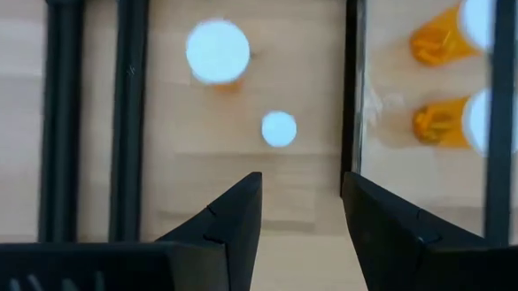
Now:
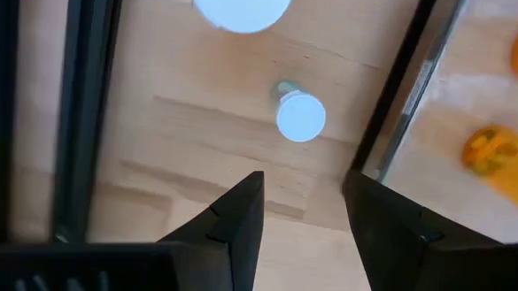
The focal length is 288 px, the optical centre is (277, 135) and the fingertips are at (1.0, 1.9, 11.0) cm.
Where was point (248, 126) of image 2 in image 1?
[250, 160]
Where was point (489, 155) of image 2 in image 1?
[429, 123]
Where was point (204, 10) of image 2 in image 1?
[198, 71]
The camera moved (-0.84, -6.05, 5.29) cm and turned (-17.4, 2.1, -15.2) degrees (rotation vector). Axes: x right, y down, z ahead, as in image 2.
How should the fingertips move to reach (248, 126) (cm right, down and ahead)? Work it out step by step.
Same point in image 1: (250, 160)
Lens distortion: small
Corrected for the turn = (250, 160) rotated by (17.4, -2.1, 15.2) degrees = (245, 63)
Parallax in y = 63 − 126 = -63 px
Pixels from centre = 63 − 135 = -72 px
Depth = (focal length × move down − pixels from centre × move ahead) / parallax = (288 × (-6.05) − (-72) × 5.29) / (-63) = (-1742.4 − (-380.88)) / (-63) = -1361.52 / (-63) = 21.6 cm
Right of the camera = (x − centre x) × depth / focal length = (248 − 277) × 21.6 / 288 = -2.2 cm
Down from the camera = (y − centre y) × depth / focal length = (126 − 135) × 21.6 / 288 = -0.7 cm
Offset = (right, down, depth) − fingertips = (-2.2, -0.7, 21.6) − (1.0, 1.9, 11.0) = (-3.2, -2.6, 10.6) cm
Is that point where the fingertips would close? no
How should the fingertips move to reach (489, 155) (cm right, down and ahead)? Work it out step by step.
Same point in image 1: (429, 123)
Lens distortion: small
Corrected for the turn = (429, 123) rotated by (17.4, -2.1, 15.2) degrees = (431, 75)
Parallax in y = 75 − 155 = -80 px
Pixels from centre = 75 − 135 = -60 px
Depth = (focal length × move down − pixels from centre × move ahead) / parallax = (288 × (-6.05) − (-60) × 5.29) / (-80) = (-1742.4 − (-317.4)) / (-80) = -1425 / (-80) = 17.8 cm
Right of the camera ≈ 13.3 cm
Down from the camera ≈ 1.2 cm
Offset = (right, down, depth) − fingertips = (13.3, 1.2, 17.8) − (1.0, 1.9, 11.0) = (12.3, -0.7, 6.8) cm
Is that point where the fingertips would close? no
